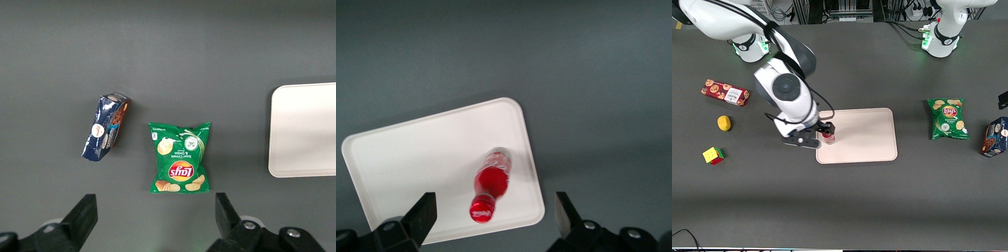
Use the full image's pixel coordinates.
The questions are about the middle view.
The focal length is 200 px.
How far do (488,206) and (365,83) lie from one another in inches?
13.87

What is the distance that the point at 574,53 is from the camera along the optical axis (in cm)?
36.6

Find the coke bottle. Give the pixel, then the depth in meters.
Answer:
(489, 184), 0.259 meters

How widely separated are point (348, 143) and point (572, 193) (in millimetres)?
468

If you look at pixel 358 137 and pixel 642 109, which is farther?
pixel 358 137

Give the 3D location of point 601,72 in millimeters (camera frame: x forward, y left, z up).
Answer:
(369, -174, 98)

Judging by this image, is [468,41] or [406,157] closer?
[468,41]

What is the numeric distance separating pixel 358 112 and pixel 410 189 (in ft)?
0.615

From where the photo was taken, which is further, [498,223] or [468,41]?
[498,223]

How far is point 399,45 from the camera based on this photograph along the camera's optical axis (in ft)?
1.235

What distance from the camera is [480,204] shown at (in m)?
0.219

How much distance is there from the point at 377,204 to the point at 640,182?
54.7 cm

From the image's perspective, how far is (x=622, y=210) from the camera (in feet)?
1.342

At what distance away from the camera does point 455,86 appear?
38.5 cm

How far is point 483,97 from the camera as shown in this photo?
38.6 centimetres

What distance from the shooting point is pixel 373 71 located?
15.22 inches

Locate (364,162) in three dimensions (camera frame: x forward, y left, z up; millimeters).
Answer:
(415, 294, -75)

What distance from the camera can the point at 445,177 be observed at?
413 mm
